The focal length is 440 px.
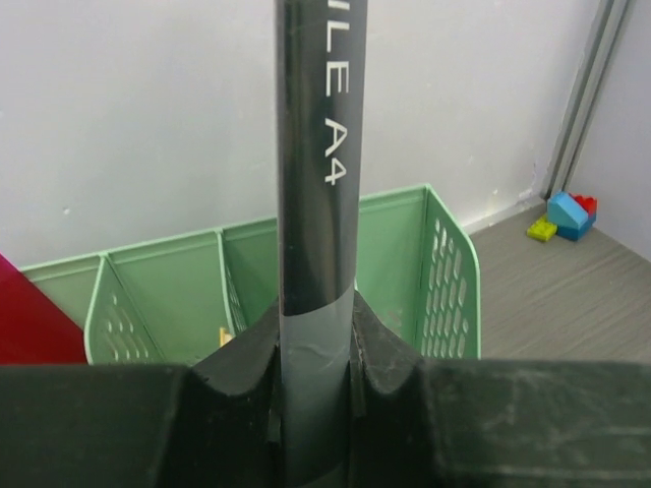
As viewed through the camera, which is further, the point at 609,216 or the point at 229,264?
the point at 609,216

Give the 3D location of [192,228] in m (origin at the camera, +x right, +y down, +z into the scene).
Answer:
(-0.151, -0.018, 0.501)

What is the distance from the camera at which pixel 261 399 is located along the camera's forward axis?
0.077 meters

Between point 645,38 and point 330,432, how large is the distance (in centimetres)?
71.8

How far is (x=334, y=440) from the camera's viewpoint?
8.4 centimetres

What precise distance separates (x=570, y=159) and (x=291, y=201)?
788 millimetres

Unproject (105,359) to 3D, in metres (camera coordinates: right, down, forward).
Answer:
(-0.141, 0.074, 0.279)

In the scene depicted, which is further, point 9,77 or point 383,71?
point 383,71

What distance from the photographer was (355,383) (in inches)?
3.47

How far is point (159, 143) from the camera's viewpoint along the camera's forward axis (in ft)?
1.406

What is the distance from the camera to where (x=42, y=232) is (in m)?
0.425

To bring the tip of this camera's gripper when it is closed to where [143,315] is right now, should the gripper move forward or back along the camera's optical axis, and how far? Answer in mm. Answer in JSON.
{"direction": "forward", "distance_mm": 186}

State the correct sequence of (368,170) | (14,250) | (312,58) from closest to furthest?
(312,58)
(14,250)
(368,170)

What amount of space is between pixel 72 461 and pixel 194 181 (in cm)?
46.4

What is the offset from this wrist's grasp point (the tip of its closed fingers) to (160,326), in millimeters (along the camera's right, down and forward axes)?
(-128, 47, 196)

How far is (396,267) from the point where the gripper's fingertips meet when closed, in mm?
217

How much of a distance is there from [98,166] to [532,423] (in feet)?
1.496

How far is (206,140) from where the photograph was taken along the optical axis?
0.449m

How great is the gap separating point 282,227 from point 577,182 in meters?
0.802

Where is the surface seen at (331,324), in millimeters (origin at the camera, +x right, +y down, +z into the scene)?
(1, 14, 76)

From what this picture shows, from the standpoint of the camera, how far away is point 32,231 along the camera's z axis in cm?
42.0

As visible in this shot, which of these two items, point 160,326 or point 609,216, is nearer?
point 160,326

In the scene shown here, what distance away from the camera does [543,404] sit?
1.27 inches

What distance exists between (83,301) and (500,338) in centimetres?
46.6

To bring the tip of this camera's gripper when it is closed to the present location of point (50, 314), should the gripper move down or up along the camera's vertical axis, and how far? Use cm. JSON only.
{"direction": "down", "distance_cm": 3.2}

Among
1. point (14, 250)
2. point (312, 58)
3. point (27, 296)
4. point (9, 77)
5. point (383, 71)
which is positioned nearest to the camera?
point (312, 58)

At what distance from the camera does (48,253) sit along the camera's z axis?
440 millimetres
